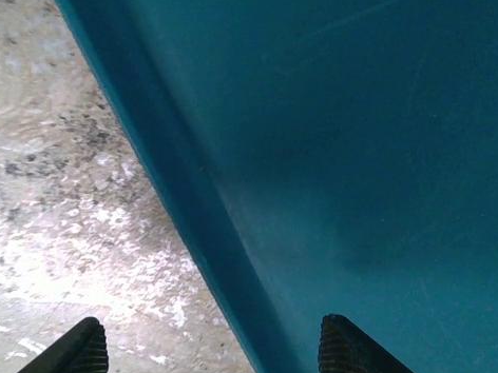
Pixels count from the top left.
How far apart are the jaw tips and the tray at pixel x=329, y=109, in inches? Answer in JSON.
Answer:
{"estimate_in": 2.4}
